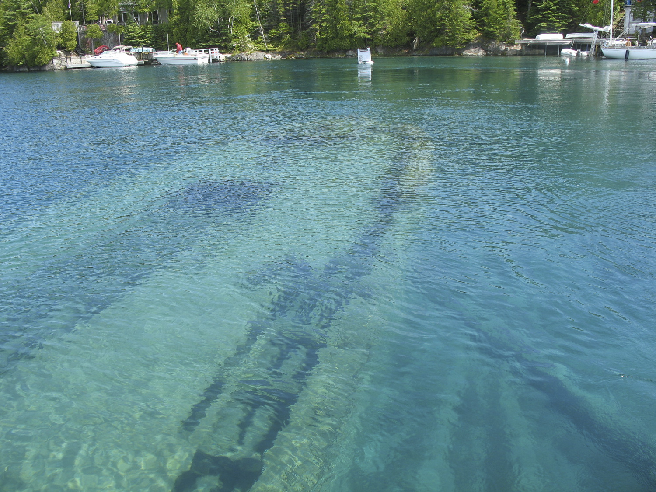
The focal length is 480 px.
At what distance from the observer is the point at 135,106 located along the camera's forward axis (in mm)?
28578

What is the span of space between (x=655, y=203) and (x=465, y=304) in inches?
256

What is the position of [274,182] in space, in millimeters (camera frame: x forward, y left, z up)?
(13227, 1451, 1732)

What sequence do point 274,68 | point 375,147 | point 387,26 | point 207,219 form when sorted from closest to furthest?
point 207,219
point 375,147
point 274,68
point 387,26

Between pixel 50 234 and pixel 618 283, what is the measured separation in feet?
34.9

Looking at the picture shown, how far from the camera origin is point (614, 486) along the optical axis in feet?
14.0

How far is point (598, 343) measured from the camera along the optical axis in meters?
6.20

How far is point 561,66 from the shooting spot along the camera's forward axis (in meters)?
45.7

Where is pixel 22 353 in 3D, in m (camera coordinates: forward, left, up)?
(6.38, 4.03, -1.42)

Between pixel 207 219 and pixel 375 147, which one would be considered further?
pixel 375 147

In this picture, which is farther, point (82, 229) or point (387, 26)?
point (387, 26)

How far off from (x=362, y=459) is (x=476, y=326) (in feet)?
9.06

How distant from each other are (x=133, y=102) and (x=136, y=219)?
23.3 meters

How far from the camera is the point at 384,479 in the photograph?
445 cm

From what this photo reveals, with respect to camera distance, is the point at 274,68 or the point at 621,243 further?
the point at 274,68

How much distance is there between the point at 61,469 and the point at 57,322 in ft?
9.67

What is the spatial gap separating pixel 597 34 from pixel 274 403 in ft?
220

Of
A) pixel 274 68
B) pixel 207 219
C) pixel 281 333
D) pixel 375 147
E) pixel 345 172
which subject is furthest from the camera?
pixel 274 68

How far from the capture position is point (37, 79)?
51312mm

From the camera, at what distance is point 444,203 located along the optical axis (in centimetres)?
1124

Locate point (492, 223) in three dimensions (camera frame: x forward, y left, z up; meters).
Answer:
(9.98, -3.40, 0.47)

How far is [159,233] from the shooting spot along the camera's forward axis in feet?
32.7

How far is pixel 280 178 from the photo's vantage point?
1362 centimetres
